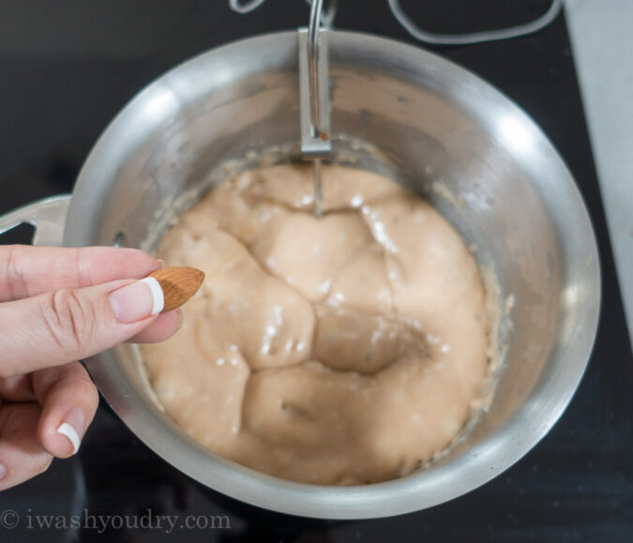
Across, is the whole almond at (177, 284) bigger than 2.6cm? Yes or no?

No.

